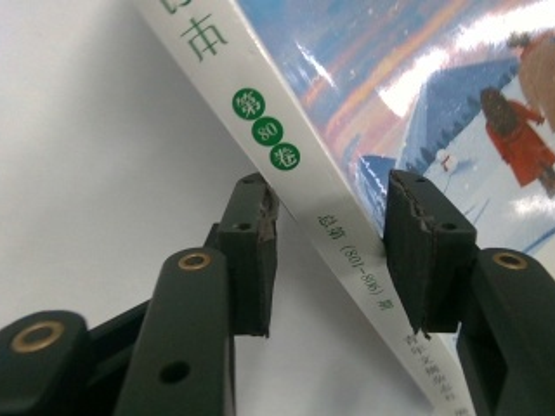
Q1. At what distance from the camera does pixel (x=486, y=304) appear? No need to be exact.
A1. 6 cm.

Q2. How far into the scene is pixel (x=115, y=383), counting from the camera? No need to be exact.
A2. 6 cm.

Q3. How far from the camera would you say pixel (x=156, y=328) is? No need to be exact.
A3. 6 cm.

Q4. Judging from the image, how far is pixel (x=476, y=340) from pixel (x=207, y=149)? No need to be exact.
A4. 14 cm.

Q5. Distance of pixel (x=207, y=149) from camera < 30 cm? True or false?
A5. True.

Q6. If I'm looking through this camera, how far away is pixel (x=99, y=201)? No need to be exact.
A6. 16 cm.

